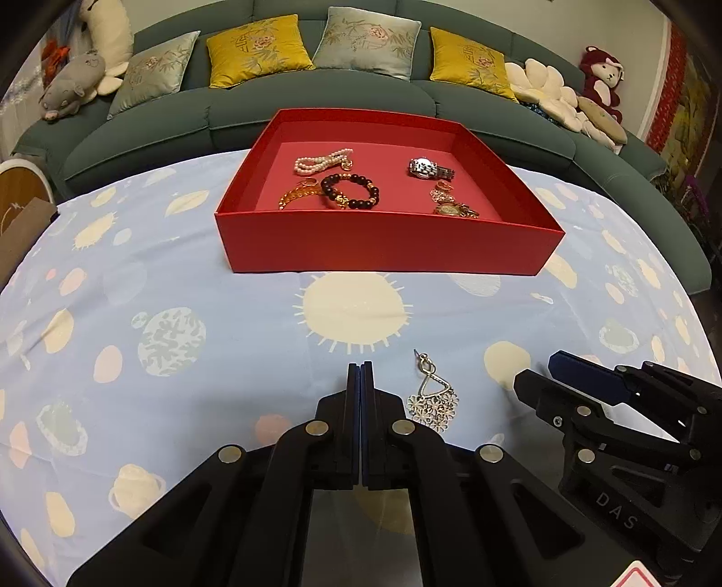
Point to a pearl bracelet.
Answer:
(321, 160)

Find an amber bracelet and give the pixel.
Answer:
(298,195)

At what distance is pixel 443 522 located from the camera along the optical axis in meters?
0.044

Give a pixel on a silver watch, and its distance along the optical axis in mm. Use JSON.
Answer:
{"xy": [430, 168], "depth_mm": 272}

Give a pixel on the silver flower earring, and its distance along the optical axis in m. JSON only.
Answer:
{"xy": [432, 398], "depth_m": 0.137}

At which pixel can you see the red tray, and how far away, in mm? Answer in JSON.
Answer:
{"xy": [388, 246], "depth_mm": 169}

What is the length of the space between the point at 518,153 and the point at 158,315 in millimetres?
1109

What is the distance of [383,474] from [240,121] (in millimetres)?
879

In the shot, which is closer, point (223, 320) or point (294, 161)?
point (223, 320)

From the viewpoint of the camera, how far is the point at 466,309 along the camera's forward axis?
175mm

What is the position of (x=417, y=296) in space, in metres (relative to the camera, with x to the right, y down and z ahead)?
(0.035, -0.005, 0.178)

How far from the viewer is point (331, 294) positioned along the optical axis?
172 millimetres

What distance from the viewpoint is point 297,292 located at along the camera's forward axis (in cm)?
17.1

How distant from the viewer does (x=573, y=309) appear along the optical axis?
18.6cm

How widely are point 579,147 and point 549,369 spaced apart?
1.270 m

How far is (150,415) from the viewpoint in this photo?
11.2cm

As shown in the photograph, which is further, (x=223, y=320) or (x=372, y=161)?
(x=372, y=161)

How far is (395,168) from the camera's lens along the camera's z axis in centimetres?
28.6

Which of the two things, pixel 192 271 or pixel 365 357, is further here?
pixel 192 271

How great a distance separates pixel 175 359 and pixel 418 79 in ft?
4.373

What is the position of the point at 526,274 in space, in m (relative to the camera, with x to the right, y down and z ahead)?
(0.134, -0.024, 0.200)

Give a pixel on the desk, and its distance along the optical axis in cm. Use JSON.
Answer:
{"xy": [181, 280], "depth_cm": 16.8}

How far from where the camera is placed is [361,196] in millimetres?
242
